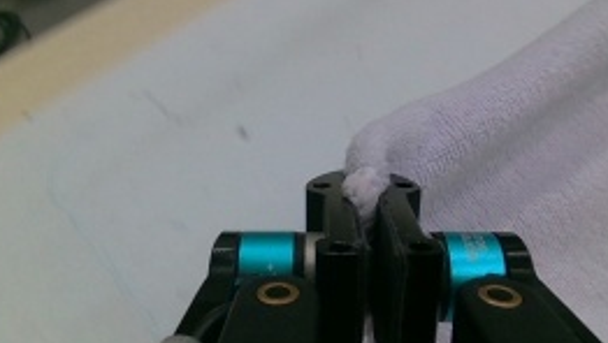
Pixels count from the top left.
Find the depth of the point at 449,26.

297 millimetres

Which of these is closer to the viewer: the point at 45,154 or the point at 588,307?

the point at 588,307

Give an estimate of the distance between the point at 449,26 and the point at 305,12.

86 millimetres

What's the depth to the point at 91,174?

256 millimetres

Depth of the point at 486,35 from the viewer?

290 millimetres

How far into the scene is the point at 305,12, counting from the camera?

311 millimetres

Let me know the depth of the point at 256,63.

290 millimetres

